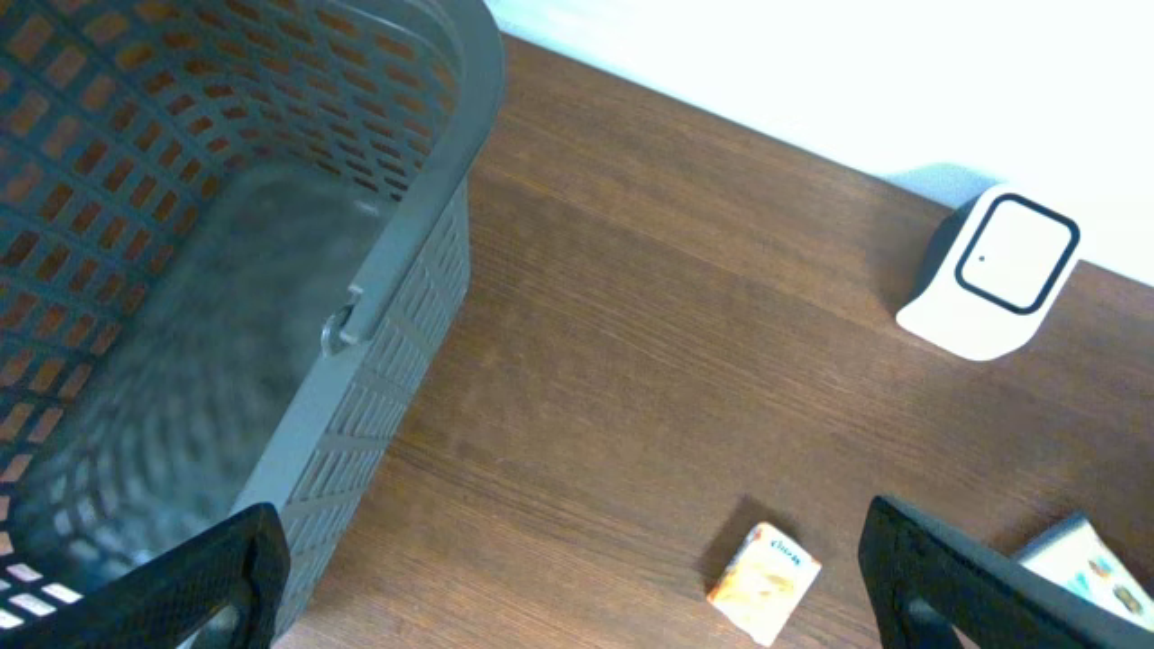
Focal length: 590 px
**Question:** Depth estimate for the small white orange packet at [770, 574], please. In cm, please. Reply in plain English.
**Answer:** The depth of the small white orange packet at [770, 574] is 45.1 centimeters.

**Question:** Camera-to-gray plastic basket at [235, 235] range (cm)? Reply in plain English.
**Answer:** From the look of it, the gray plastic basket at [235, 235] is 50.9 centimeters from the camera.

